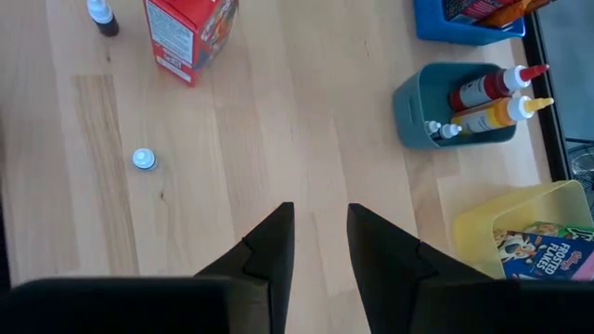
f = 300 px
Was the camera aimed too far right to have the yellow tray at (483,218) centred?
no

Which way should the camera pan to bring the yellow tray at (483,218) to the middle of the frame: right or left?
right

